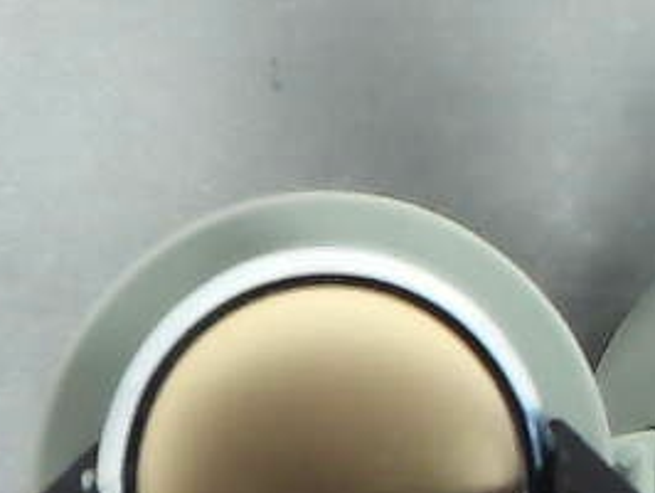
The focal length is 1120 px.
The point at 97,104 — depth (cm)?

It's 46.8 cm away.

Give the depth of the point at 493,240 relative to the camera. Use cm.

The point at 493,240 sits about 44.9 cm away.

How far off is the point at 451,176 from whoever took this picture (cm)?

Roughly 45.7 cm from the viewpoint.

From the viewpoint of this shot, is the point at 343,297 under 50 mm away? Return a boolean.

false

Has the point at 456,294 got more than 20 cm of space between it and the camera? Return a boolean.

false

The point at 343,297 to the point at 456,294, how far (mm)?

Around 13 mm.

